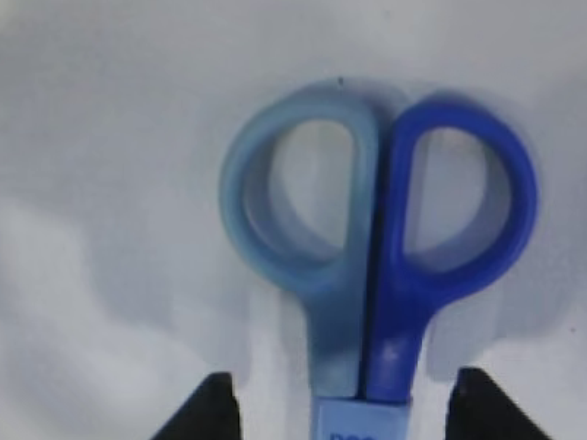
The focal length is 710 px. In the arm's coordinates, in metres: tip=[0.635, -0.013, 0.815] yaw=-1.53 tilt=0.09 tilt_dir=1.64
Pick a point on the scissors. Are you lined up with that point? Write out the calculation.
Scissors: at (370, 303)
Where the gripper would land: (342, 363)
Error right in the picture ≈ 0.004 m
Error up in the picture ≈ 0.010 m
Picture right, in the arm's axes = (cos(yaw), sin(yaw)) = (cos(-1.53), sin(-1.53)) = (0.041, -0.999)
Picture up, in the arm's axes = (-sin(yaw), cos(yaw)) = (0.999, 0.041)
Move = error right × picture right + error up × picture up = 0.004 × (0.041, -0.999) + 0.010 × (0.999, 0.041) = (0.010, -0.004) m
Target = tip + move = (0.635, -0.013) + (0.010, -0.004) = (0.645, -0.017) m
Distance to move = √(0.010² + (-0.004)²) = 0.011 m
Lined up (within 0.02 m)? 0.011 < 0.02, so yes
